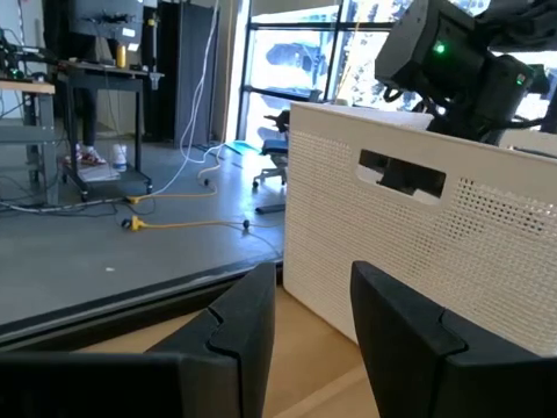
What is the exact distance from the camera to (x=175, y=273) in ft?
6.725

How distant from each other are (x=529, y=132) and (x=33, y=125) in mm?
2834

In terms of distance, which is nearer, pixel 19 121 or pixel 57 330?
pixel 57 330

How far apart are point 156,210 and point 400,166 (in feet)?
8.950

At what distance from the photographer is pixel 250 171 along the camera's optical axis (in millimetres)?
4231

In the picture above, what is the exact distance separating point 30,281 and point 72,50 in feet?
6.097

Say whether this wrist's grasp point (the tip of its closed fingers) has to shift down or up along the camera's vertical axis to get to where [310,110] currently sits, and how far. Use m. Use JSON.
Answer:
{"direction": "up", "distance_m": 0.113}

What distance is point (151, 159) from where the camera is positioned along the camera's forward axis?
412.5cm

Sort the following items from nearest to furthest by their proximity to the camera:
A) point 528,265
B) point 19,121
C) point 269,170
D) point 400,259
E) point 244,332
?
1. point 244,332
2. point 528,265
3. point 400,259
4. point 19,121
5. point 269,170

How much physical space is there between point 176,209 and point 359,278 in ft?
9.641

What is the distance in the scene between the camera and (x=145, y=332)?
1.127 ft

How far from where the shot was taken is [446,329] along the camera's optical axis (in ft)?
0.213

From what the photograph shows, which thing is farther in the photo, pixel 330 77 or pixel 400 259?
pixel 330 77

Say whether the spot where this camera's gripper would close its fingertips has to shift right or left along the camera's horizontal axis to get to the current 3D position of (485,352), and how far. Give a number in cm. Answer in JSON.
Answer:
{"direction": "right", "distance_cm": 2.3}

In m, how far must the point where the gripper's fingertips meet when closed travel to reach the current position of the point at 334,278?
0.265

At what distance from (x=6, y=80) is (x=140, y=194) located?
3.806ft

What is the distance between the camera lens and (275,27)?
175.90 inches

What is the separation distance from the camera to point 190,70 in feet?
14.512

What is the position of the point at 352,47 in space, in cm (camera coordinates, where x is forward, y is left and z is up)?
(371.6, -72.7, 160.1)

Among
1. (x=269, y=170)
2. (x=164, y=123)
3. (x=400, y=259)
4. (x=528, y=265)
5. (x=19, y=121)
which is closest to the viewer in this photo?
(x=528, y=265)

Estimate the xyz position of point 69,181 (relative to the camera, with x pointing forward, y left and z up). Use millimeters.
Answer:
(3076, 1733, 226)

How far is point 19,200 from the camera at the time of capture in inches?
102.42

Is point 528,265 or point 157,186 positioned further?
point 157,186

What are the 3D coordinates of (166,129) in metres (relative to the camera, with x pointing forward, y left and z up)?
(4.681, 1.400, 0.993)

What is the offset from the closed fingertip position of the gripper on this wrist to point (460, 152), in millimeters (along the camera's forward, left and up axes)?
(141, -112, 58)

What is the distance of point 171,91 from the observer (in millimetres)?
4483

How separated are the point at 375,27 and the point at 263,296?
3953 mm
